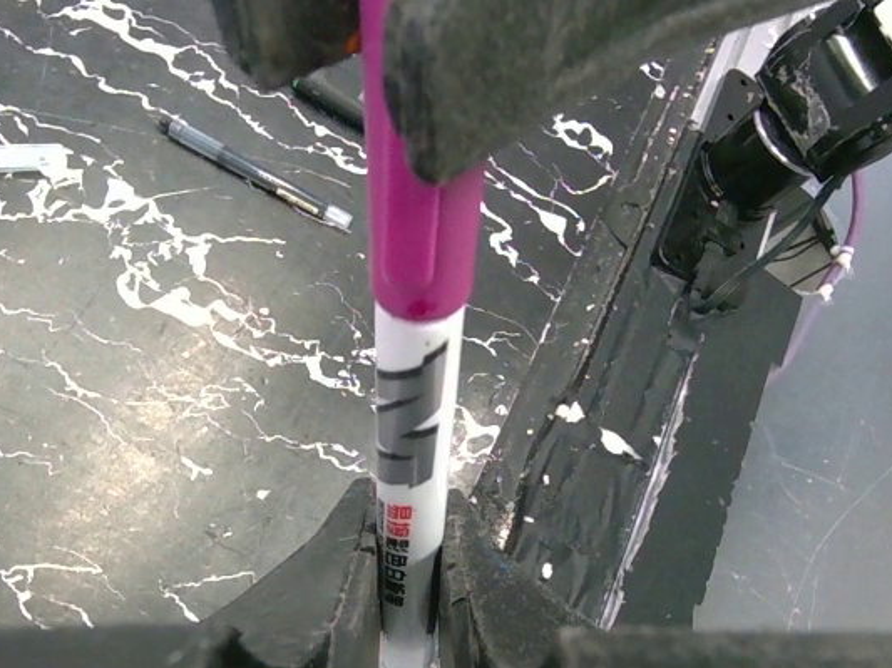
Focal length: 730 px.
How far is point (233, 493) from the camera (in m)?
0.356
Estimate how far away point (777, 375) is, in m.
0.486
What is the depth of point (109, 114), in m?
0.391
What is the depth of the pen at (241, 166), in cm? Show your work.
Physical size ≈ 11.8 cm
Edges: (159, 121), (348, 225)
Size in pixels = √((348 − 159)² + (225 − 121)²) = 216 px
Depth = focal length × physical size / size in pixels = 730 × 11.8 / 216 = 39.9 cm
